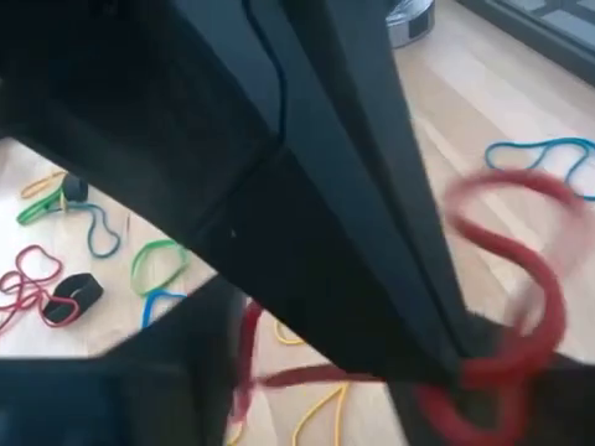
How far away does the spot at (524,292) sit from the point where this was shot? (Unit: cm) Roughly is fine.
30
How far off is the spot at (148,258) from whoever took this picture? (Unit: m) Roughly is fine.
0.38
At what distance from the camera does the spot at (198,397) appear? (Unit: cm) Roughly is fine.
6
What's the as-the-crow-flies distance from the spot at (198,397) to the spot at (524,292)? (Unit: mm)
294
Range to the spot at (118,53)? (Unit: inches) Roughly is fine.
2
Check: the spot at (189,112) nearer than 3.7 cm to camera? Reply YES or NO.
NO
